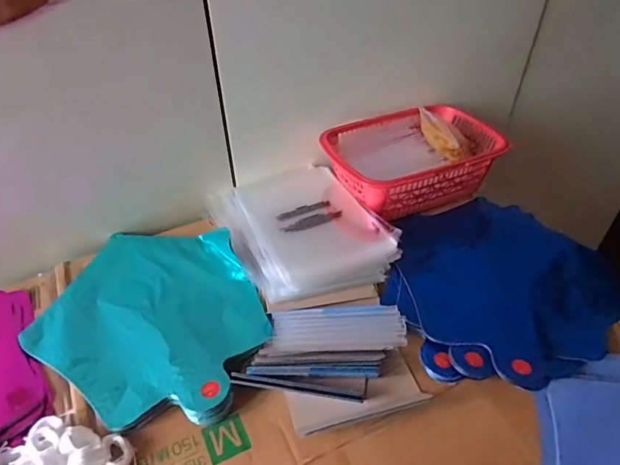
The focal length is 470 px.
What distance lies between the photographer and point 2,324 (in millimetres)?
481

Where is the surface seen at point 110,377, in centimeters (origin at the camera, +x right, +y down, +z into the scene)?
(-18.0, 13.1, 42.4)

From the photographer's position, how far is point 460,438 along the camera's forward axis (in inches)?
15.41

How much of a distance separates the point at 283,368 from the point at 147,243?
0.817 ft

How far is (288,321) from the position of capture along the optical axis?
0.449m

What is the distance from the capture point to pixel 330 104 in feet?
2.650

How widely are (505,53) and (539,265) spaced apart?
14.72 inches

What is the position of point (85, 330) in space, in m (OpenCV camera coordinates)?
(-0.223, 0.097, 0.465)

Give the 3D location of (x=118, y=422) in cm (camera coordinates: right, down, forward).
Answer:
(-16.2, 16.0, 39.7)

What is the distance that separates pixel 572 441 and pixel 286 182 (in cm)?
42.0

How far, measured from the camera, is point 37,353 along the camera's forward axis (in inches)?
17.77

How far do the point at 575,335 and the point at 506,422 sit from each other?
0.120m

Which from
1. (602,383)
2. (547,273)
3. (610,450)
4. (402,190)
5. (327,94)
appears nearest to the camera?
(610,450)

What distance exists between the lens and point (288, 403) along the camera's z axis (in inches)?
16.16

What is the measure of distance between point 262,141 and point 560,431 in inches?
23.77

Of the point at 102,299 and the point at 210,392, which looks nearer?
the point at 210,392

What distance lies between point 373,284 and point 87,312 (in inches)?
11.72

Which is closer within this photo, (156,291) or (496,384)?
(496,384)

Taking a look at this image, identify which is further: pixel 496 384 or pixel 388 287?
pixel 388 287

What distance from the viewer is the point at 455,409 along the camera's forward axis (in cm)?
40.8

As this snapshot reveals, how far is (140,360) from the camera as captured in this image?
1.425 ft

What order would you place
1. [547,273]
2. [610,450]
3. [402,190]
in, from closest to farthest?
[610,450] → [547,273] → [402,190]

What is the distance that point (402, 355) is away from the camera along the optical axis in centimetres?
44.3
